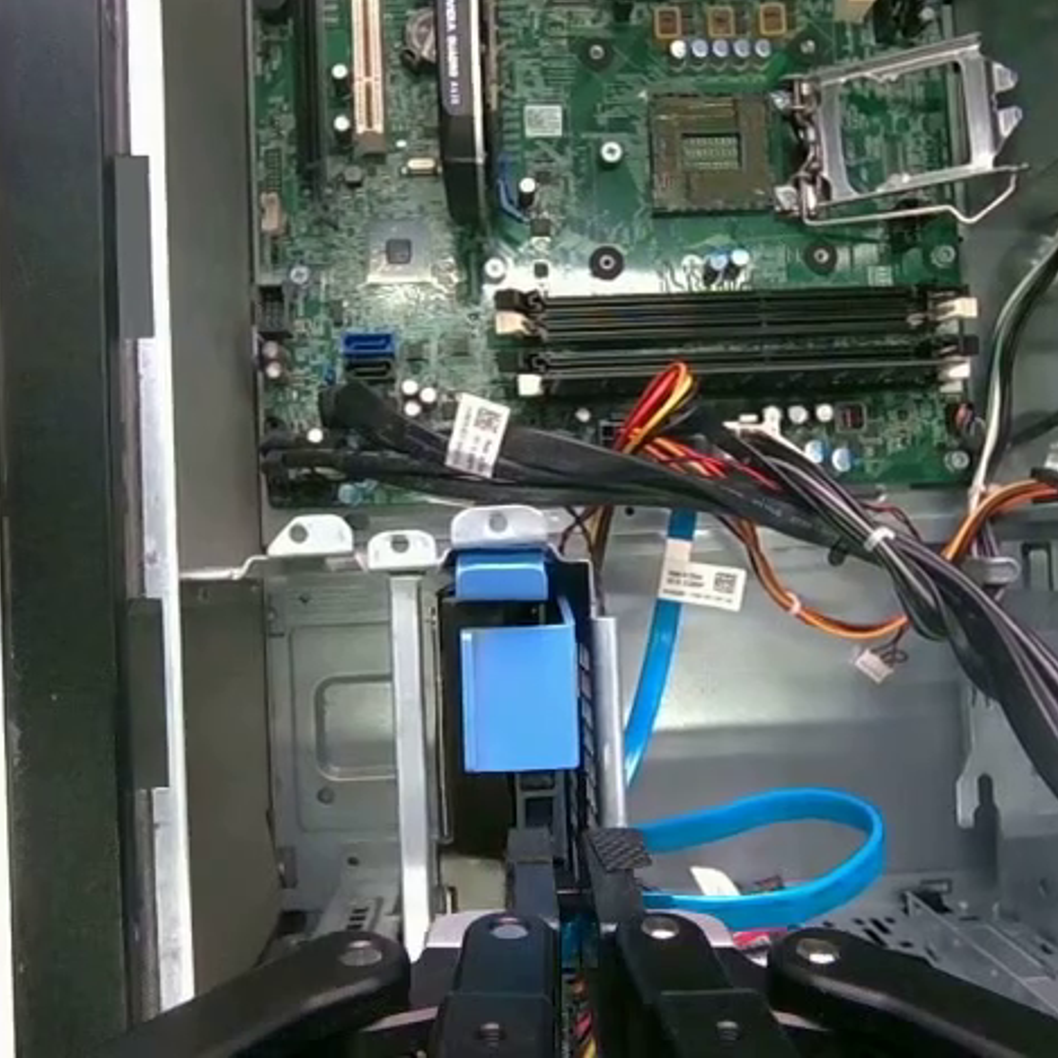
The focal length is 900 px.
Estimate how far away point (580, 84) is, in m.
0.31
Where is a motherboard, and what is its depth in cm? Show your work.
Pixel: (698, 179)
Edge pixels: (256, 230), (957, 230)
Span in pixels = 957 - 256 = 701 px
Physical span: about 24.1 cm
Depth = focal length * physical span / span in pixels = 900 * 24.1 / 701 = 30.9 cm
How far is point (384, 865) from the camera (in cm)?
31.1
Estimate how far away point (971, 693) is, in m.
0.26
